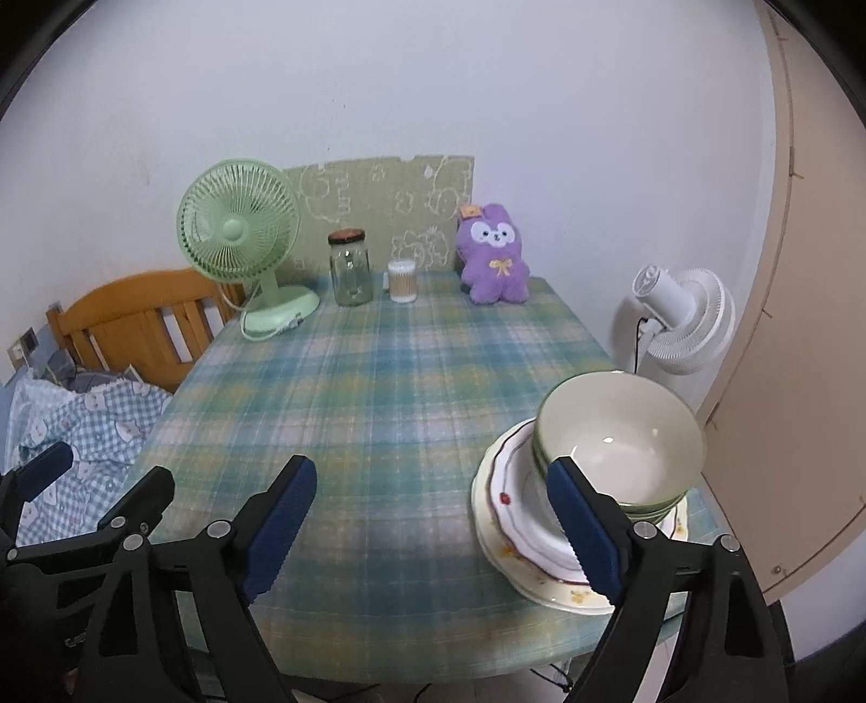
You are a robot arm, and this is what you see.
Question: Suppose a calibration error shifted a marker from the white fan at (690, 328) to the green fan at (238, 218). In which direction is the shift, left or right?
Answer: Left.

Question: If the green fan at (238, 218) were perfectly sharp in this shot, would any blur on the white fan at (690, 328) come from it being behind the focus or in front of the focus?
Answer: Behind the focus.

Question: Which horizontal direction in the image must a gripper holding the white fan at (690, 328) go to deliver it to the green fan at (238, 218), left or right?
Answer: Left.

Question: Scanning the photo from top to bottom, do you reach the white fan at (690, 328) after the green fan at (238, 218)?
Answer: Yes.

